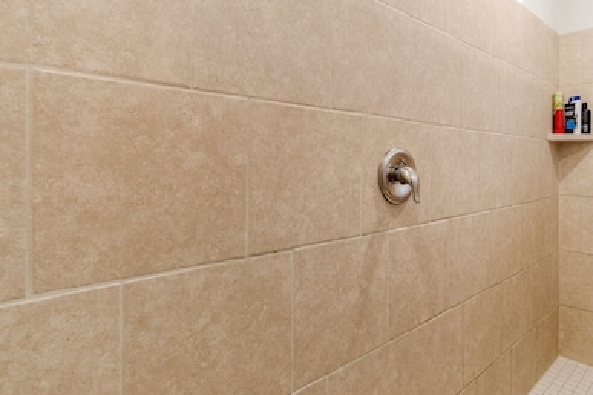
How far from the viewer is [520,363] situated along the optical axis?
155 cm

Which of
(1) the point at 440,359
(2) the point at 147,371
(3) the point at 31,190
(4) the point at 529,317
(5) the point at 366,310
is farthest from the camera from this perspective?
(4) the point at 529,317

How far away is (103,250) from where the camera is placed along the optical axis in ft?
2.02

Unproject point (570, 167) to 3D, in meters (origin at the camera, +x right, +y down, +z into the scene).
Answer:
(1.44, -0.15, 1.72)

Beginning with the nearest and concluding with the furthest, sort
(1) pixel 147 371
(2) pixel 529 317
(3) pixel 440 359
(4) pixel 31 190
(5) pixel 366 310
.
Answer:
(4) pixel 31 190 < (1) pixel 147 371 < (5) pixel 366 310 < (3) pixel 440 359 < (2) pixel 529 317

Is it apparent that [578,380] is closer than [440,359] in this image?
No

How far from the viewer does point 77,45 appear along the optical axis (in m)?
0.57

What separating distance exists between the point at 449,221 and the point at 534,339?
95 cm

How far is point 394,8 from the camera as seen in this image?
93cm

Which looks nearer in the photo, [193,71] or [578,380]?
[193,71]

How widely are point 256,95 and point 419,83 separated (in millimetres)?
544

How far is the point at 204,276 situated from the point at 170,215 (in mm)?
125

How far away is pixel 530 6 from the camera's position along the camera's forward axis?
1.49 m

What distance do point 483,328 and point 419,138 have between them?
2.58ft

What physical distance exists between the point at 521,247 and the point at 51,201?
1.62m

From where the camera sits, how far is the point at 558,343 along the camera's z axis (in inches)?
73.0

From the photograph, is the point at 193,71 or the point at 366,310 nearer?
the point at 193,71

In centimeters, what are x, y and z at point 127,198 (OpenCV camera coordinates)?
(-25, -1, 63)

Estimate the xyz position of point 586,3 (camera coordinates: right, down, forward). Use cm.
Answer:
(149, -100, 159)

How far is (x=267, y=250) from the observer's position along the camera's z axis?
0.77 metres

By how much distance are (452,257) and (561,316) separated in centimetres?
118

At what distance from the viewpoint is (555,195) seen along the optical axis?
1.75 metres

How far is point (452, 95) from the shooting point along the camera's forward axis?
1124mm
